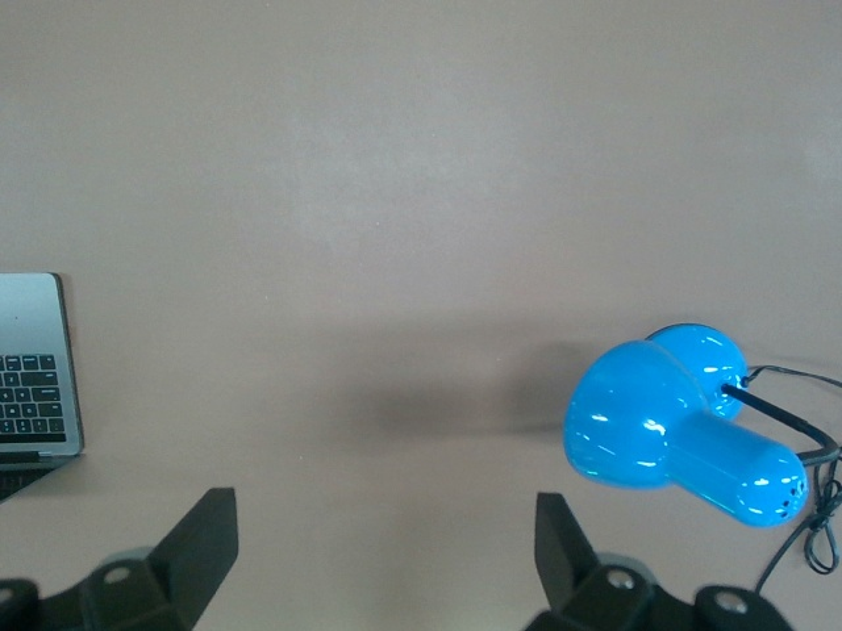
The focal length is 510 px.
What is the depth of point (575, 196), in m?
0.550
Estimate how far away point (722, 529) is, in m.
0.614
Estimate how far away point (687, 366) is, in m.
0.565
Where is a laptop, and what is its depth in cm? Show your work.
Position in the image: (42, 439)
Opposite edges: (41, 274), (41, 476)
Size in pixels = 476 - 274 = 202 px
Physical size ≈ 23.5 cm
Distance from the camera = focal length · physical size / size in pixels = 510 · 23.5 / 202 = 59.3 cm
